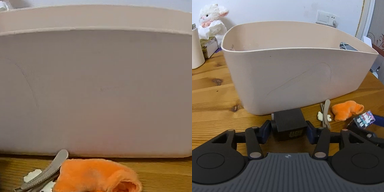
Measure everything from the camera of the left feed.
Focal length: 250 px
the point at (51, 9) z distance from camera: 34 centimetres
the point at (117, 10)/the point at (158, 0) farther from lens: the point at (158, 0)
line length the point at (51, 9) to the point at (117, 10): 9 centimetres
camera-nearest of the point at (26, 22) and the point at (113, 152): the point at (113, 152)
